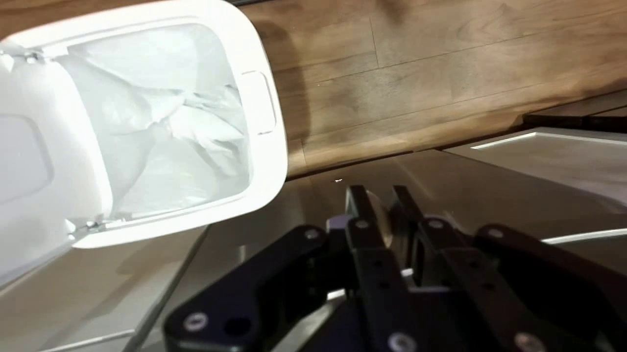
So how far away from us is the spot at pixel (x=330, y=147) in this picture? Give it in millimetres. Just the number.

1126

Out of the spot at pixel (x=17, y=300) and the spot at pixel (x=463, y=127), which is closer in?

spot at pixel (x=17, y=300)

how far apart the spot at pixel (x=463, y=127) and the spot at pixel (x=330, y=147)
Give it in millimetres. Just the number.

430

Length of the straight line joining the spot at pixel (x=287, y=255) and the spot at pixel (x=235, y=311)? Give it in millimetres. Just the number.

25

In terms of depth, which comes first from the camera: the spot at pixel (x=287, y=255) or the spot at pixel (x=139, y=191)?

spot at pixel (x=287, y=255)

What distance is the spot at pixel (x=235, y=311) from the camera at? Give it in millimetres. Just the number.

87

